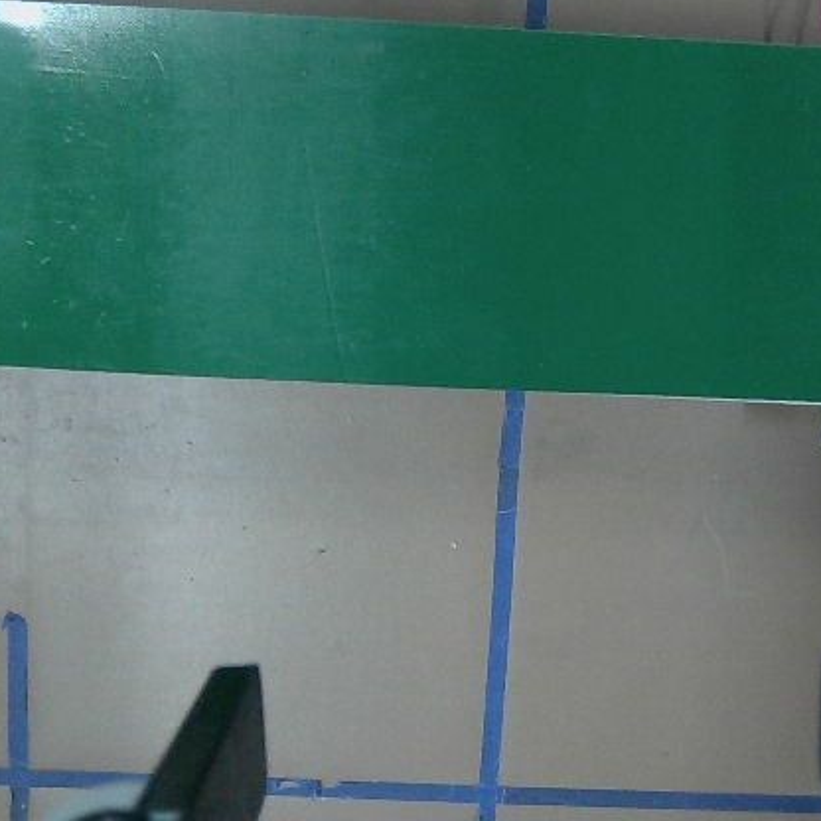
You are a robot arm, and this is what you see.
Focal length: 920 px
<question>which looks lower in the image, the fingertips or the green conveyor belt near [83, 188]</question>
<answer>In the image, the fingertips appear lower than the green conveyor belt near [83, 188].</answer>
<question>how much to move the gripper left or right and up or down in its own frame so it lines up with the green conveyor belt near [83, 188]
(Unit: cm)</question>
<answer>Move 16.9 centimetres to the left and 9.8 centimetres up.</answer>
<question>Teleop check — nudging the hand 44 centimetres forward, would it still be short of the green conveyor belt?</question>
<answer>No</answer>
